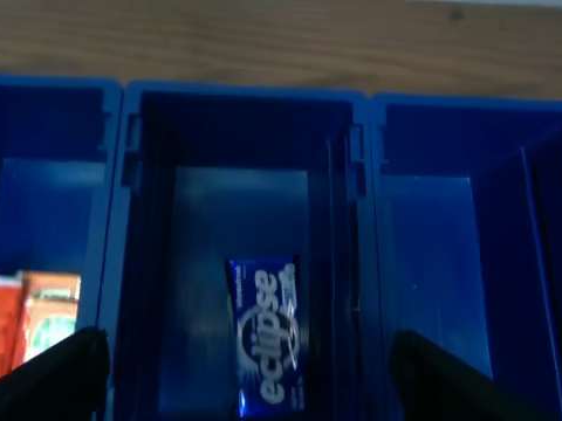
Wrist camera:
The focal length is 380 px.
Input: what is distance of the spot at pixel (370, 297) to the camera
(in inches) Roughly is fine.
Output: 6 in
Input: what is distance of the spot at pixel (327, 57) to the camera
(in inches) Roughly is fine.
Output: 10 in
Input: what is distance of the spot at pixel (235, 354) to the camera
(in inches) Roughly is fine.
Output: 7 in
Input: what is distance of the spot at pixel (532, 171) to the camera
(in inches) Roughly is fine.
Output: 8 in
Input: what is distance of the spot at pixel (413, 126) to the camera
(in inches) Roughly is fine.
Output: 7 in
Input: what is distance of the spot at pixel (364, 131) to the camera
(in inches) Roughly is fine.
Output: 6 in
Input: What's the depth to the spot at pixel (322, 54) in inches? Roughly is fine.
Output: 10 in
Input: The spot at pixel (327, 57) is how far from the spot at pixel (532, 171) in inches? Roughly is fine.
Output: 6 in
